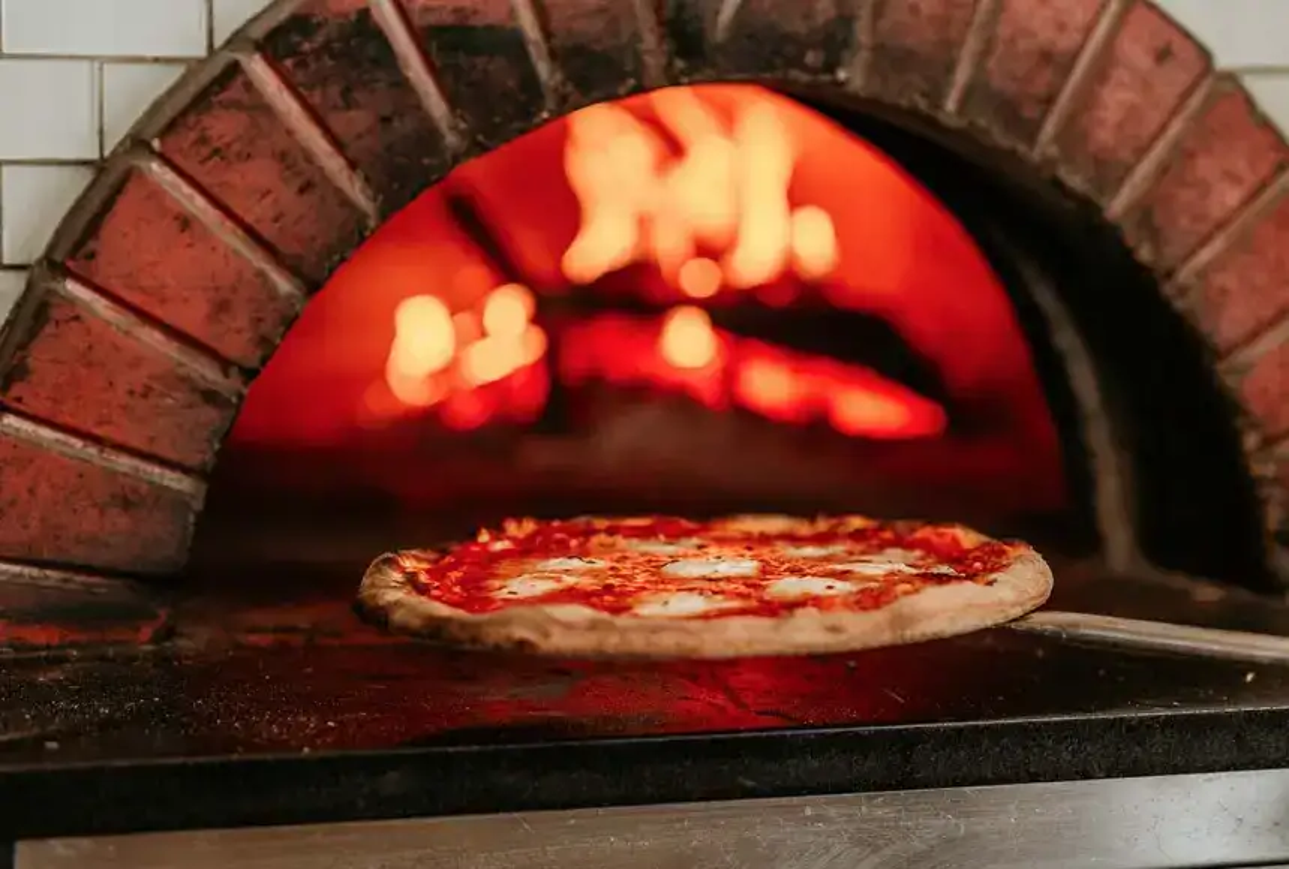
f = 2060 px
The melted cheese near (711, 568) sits 38.4 inches from the camera.
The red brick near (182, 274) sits 36.8 inches from the camera.
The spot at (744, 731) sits 30.2 inches from the camera.
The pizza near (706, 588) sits 36.7 inches from the camera.
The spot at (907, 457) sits 45.5 inches from the camera.
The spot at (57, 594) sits 36.6 inches from the camera.
